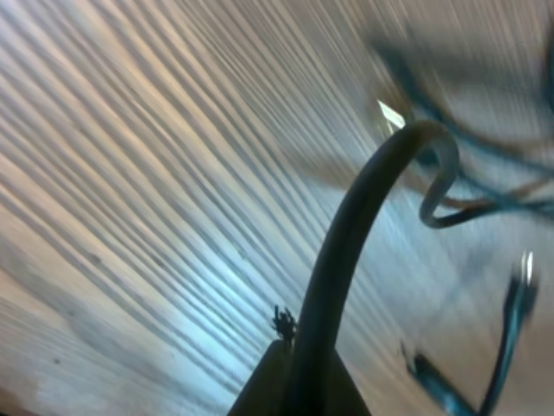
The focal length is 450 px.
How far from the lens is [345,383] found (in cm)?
7.4

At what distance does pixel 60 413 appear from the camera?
0.29 metres

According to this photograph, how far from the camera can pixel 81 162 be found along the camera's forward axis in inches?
7.19

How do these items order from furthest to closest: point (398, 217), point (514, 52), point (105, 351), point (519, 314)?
point (519, 314), point (105, 351), point (398, 217), point (514, 52)

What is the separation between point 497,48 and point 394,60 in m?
0.04

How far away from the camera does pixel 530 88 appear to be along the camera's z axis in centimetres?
18.4

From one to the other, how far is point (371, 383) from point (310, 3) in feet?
0.84

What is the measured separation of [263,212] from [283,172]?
0.02 m

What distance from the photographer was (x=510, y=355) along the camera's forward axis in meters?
0.32

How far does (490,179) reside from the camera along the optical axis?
212 millimetres

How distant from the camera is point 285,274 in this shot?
0.772 feet

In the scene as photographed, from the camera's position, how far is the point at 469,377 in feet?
1.08

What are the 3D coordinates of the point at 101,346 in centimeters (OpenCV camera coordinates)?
(-9.5, 7.6, 25.3)

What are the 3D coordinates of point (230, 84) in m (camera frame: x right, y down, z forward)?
(-0.017, -0.046, 0.169)

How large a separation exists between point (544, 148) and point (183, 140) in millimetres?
164

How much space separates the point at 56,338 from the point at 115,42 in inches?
6.47

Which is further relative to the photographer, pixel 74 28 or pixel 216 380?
pixel 216 380

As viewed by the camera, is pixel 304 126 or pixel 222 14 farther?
pixel 304 126

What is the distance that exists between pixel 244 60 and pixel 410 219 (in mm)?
114

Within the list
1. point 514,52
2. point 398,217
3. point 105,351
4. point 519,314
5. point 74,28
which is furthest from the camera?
point 519,314

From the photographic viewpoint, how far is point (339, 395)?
2.72 inches

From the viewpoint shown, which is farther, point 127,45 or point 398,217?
point 398,217

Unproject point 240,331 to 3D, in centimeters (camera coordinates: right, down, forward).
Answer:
(-2.0, 7.0, 26.0)
